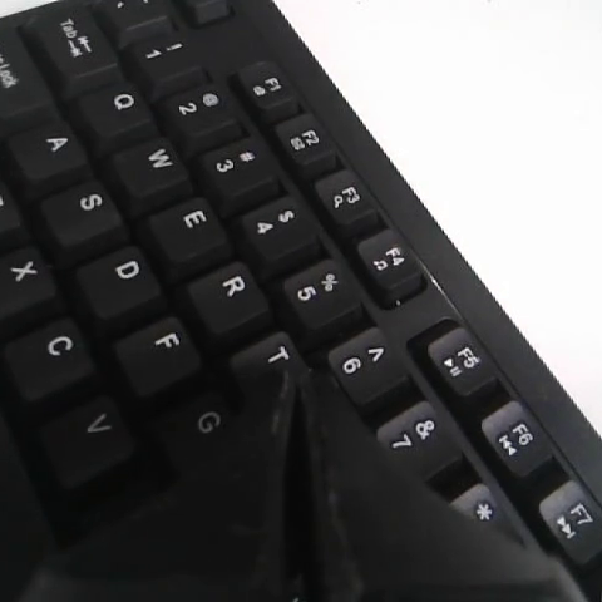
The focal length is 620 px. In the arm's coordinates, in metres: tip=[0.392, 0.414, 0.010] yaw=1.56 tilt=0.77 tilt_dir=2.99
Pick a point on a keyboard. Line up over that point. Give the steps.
Keyboard: at (147, 216)
Spot straight below the gripper: (289, 453)
Offset right in the image: about -0.035 m
Offset up in the image: about 0.054 m
Image right, in the arm's axes = (cos(yaw), sin(yaw)) = (cos(1.56), sin(1.56)) = (0.011, 1.000)
Image up, in the arm's axes = (-sin(yaw), cos(yaw)) = (-1.000, 0.011)
Move = offset right * image right + offset up * image up = -0.035 * (0.011, 1.000) + 0.054 * (-1.000, 0.011) = (-0.054, -0.034) m
New position = tip + move = (0.392, 0.414) + (-0.054, -0.034) = (0.338, 0.380) m
Distance to move = sqrt((-0.054)^2 + (-0.034)^2) = 0.064 m
Already lined up (within 0.02 m)? 0.064 >= 0.02, so no
